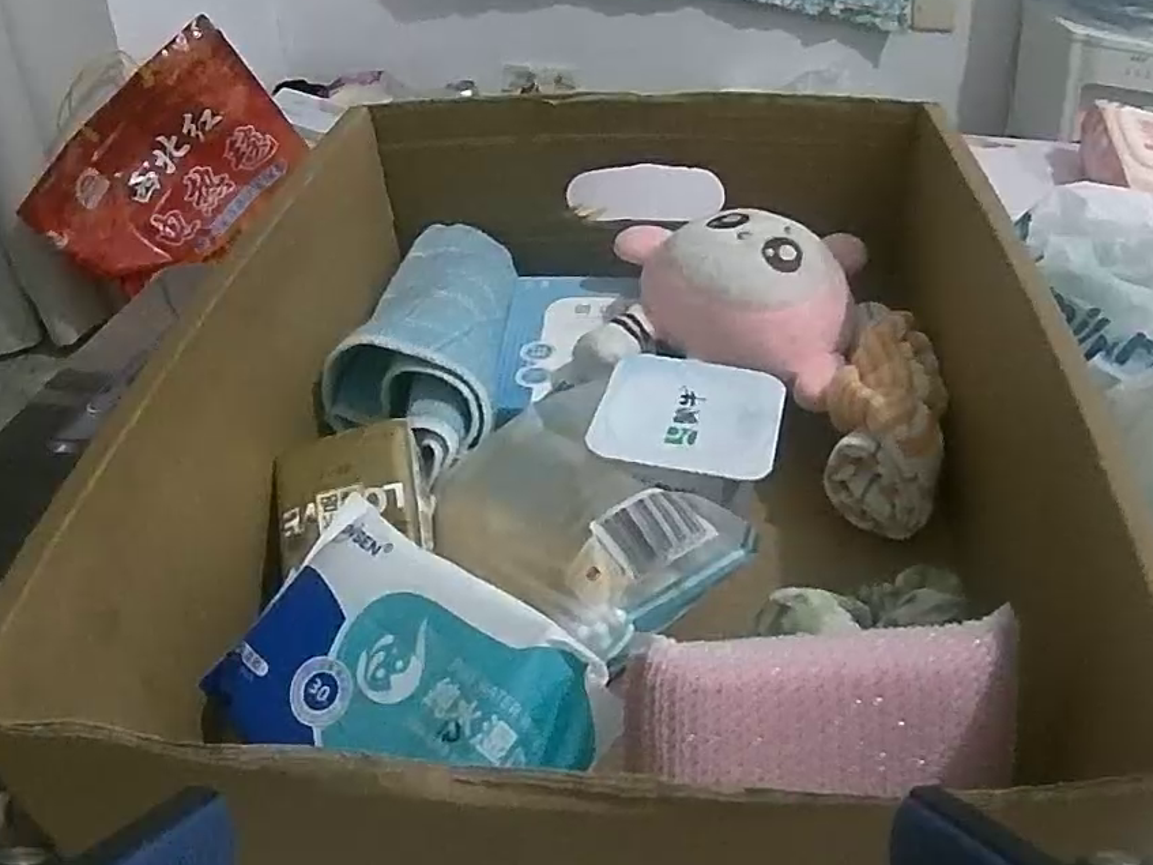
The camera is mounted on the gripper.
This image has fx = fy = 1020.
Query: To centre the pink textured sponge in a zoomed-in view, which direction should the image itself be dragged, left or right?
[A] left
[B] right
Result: [A] left
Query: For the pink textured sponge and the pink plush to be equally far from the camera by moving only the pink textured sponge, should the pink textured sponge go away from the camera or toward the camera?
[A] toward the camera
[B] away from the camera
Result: [B] away from the camera
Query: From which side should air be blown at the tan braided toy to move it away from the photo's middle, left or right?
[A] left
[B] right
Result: [A] left
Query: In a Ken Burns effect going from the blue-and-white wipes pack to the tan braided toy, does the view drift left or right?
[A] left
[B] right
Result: [B] right
